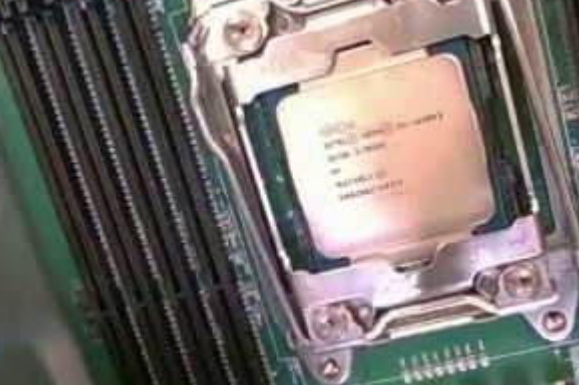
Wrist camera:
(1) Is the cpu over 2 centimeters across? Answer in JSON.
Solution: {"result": true}
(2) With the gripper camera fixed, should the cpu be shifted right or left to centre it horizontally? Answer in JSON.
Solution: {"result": "left"}
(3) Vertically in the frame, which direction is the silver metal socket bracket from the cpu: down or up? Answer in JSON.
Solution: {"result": "down"}
